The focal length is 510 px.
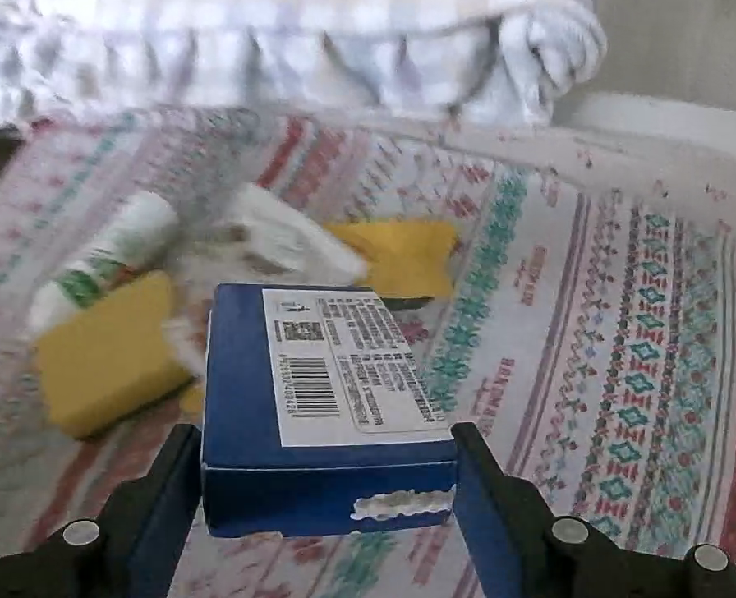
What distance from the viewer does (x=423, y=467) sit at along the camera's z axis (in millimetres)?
98

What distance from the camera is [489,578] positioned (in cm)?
7.8

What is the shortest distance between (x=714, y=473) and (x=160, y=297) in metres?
0.281

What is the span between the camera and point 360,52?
0.887 ft

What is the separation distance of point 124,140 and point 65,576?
376 millimetres

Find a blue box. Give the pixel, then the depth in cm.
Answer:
(315,385), 11.6 cm

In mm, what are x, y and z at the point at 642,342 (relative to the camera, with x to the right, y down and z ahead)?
(137, 21, 226)

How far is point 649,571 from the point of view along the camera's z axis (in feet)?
0.217

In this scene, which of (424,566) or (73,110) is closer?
(424,566)

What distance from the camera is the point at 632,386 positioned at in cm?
21.6

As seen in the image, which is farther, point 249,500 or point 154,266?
point 154,266

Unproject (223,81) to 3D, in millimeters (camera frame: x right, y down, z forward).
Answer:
(-89, -138, 291)

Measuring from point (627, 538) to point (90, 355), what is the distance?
10.32 inches

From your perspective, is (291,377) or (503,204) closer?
(291,377)

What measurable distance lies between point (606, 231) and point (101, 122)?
399mm

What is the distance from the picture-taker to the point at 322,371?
0.399 ft

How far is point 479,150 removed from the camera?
306 millimetres

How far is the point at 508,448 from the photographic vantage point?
210 mm

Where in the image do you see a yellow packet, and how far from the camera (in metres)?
(406,254), 0.254 metres
